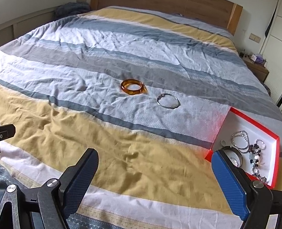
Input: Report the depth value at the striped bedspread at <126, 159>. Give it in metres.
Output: 0.328 metres
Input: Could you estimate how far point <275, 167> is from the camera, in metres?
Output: 0.294 metres
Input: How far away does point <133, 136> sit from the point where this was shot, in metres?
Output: 0.376 metres
